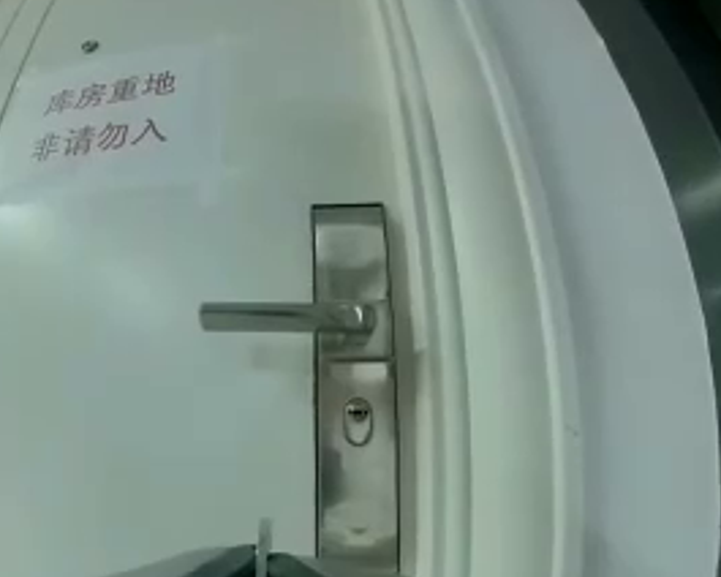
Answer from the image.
Prompt: Estimate depth: point [624, 205]. Use cm. Roughly is fine. Format: JSON
Response: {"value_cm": 42}

Prompt: What is the depth value of point [80, 61] (cm)? Roughly is fine. Format: JSON
Response: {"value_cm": 48}

Prompt: What distance separates point [507, 232] from the camera (cm)? Roughly is fine. Format: JSON
Response: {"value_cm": 36}

Prompt: How far away does point [131, 401] sit from the point where this was shot (cm)? Roughly is fine. Format: JSON
Response: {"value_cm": 33}

